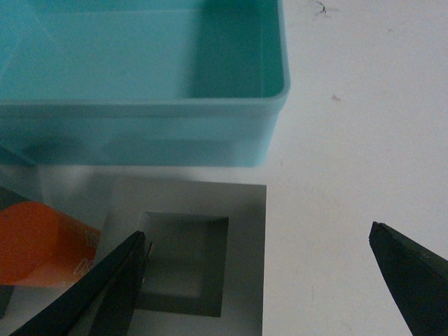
the orange cylinder left or right of hand: Left.
tool-frame move to the box at [134, 82]: Left by 0.107m / up by 0.002m / forward by 0.235m.
the orange cylinder height off gripper centerline, wrist view: Down by 0.044m.
fingertips to the orange cylinder along approach axis: 0.036m.
